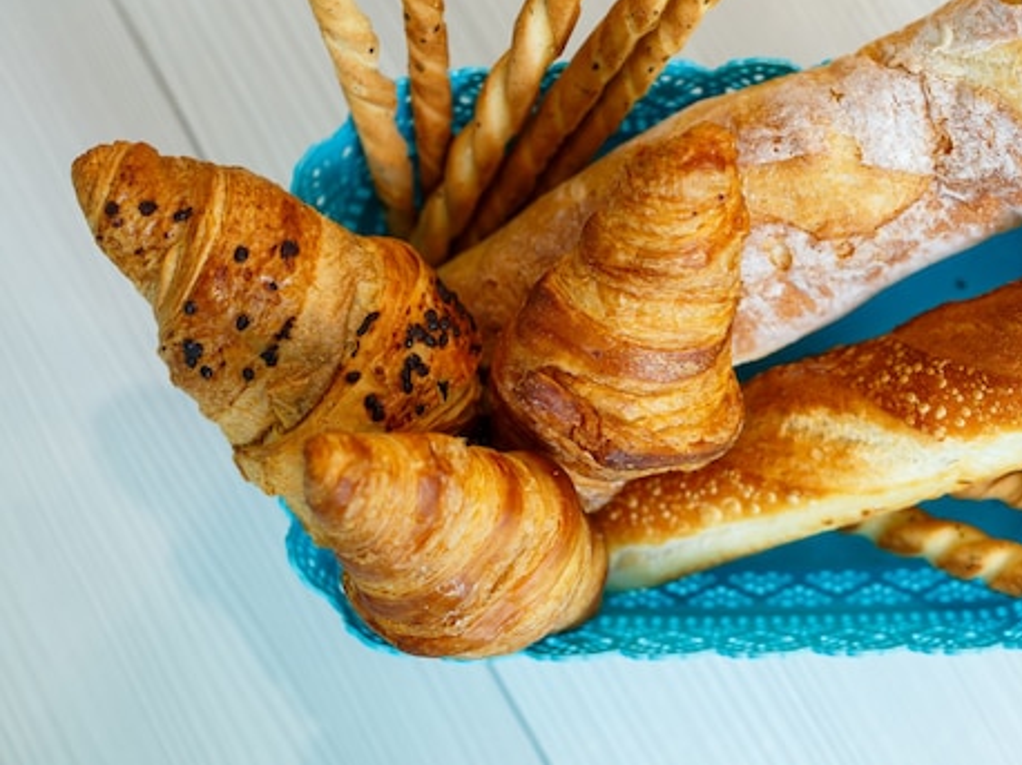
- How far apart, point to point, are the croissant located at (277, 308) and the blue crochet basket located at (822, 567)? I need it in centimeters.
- Approx. 20.2 centimeters.
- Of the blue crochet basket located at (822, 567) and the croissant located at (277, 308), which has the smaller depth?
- The croissant.
